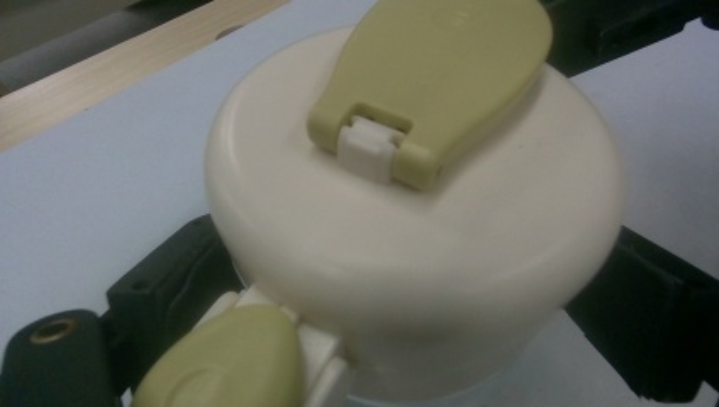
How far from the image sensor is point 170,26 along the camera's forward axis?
1.192ft

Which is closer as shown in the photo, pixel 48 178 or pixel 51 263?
pixel 51 263

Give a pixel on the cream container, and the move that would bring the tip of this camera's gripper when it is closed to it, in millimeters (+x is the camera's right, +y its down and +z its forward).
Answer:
(407, 246), offset (-4, -2, -68)

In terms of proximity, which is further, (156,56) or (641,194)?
(156,56)

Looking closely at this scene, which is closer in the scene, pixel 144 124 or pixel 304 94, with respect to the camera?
pixel 304 94

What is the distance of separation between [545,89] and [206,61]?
286 millimetres

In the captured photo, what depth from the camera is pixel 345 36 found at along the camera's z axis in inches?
2.96

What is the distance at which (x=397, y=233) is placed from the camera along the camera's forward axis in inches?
1.84

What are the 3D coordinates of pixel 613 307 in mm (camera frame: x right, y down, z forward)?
(49, 20, 71)

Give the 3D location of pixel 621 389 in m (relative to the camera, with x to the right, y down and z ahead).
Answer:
(0.104, 0.074, 0.145)

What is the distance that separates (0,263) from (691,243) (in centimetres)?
34.6

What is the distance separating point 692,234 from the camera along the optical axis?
189 mm

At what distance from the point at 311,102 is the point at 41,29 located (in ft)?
5.04

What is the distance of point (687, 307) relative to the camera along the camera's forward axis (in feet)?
0.19

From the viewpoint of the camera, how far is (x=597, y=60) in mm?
90

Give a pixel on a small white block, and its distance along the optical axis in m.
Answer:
[370, 148], 0.048 m

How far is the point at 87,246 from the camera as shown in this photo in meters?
0.18

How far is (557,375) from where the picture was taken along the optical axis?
14.8 cm

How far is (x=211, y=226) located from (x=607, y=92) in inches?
11.60
